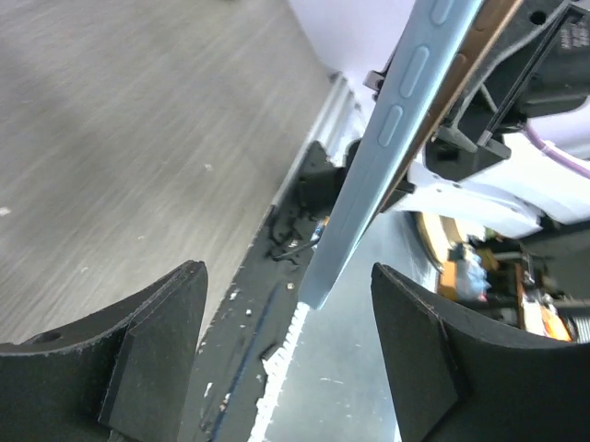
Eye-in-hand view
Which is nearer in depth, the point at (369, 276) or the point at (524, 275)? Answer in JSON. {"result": "point at (369, 276)"}
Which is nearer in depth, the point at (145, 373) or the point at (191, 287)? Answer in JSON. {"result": "point at (145, 373)"}
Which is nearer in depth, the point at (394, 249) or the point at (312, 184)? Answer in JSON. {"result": "point at (312, 184)"}
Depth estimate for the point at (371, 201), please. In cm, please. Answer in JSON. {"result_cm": 11.6}
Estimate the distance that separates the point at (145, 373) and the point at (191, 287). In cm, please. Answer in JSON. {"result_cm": 4.0}
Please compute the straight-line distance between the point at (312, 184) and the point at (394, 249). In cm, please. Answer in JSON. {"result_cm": 34.3}
